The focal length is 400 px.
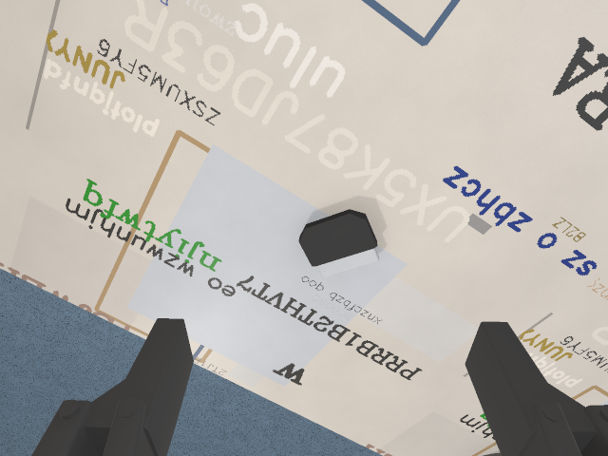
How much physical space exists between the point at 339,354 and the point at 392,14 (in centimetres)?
20.5

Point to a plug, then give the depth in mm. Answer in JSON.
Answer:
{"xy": [339, 242], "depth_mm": 215}

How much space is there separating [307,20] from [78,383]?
6.202ft

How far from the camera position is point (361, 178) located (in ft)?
0.67

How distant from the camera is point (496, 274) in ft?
0.73

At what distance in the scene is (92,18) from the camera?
178mm

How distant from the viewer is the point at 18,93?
0.20m

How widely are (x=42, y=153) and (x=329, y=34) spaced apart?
0.17 m

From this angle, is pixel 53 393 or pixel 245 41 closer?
pixel 245 41

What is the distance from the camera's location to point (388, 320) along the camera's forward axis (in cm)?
25.0

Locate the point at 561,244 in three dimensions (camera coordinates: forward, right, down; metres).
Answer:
(0.210, 0.137, 0.009)

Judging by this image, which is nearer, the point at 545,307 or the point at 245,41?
the point at 245,41

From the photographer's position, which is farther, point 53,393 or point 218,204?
point 53,393

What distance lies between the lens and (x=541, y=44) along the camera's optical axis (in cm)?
16.4

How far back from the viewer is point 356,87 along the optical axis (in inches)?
7.12

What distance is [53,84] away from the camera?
0.20m

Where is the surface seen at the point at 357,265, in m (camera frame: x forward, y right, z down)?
(0.223, 0.030, 0.021)

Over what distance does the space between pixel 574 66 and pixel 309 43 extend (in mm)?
113
